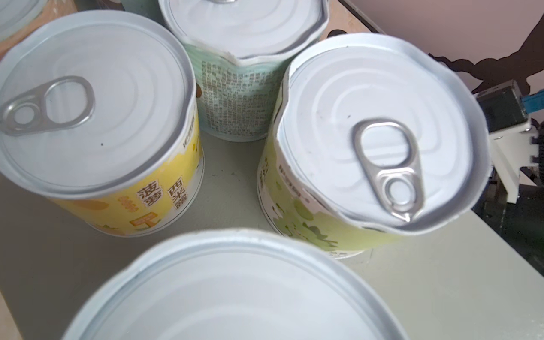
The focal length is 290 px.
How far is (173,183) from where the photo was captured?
4.33 inches

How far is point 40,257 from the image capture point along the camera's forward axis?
12.5 centimetres

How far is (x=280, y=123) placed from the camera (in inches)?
4.04

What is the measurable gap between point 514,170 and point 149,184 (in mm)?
316

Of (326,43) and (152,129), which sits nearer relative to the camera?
(152,129)

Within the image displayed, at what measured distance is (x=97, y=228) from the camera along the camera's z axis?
0.130 meters

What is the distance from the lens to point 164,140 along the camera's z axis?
0.314 feet

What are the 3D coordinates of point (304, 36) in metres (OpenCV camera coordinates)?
(0.012, -0.050, 0.120)

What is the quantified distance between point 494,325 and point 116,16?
0.214 m

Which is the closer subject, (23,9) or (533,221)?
(23,9)

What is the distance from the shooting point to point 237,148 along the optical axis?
0.539ft

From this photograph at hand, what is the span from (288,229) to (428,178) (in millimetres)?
59

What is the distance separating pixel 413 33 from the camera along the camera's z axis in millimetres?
724

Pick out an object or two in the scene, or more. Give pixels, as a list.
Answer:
- short can [237,329]

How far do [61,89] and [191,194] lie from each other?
70mm

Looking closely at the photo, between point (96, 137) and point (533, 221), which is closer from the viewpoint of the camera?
point (96, 137)

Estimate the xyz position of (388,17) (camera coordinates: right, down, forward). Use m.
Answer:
(0.271, -0.343, 0.749)

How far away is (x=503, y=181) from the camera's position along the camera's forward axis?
28.7cm
